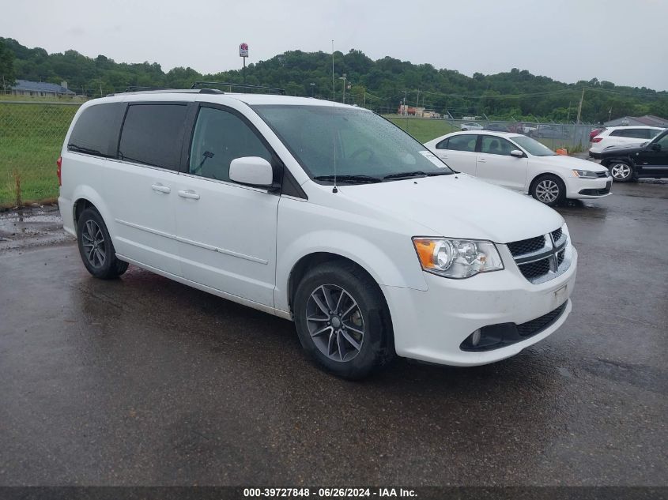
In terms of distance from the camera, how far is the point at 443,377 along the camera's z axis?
3.78 m

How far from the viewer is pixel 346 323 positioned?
362 centimetres

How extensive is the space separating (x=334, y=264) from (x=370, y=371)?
28.0 inches

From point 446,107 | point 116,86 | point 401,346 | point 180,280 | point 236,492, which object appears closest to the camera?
point 236,492

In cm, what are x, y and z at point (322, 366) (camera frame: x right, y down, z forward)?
(-8, 78, 379)

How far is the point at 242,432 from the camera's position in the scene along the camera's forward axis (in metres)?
3.07

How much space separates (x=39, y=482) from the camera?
265 centimetres

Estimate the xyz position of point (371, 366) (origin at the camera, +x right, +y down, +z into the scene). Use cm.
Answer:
(23, 72, 349)

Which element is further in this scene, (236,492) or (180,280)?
(180,280)

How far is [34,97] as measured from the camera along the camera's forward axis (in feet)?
81.1

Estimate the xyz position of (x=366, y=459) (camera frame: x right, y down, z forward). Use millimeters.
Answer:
(164, 1060, 2857)

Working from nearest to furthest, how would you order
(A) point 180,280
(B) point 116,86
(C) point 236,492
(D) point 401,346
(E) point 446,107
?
(C) point 236,492, (D) point 401,346, (A) point 180,280, (B) point 116,86, (E) point 446,107

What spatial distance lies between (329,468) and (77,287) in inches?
150

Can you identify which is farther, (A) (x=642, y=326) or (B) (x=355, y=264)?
(A) (x=642, y=326)

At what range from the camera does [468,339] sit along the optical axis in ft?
10.7

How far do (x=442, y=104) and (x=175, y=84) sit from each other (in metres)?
6.31

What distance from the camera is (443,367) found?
3.94 meters

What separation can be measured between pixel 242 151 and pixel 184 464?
2.28 m

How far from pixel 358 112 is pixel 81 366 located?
3.07 m

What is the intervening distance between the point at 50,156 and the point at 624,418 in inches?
615

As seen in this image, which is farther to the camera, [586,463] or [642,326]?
[642,326]

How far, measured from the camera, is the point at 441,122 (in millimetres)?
27359

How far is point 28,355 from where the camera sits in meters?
4.01
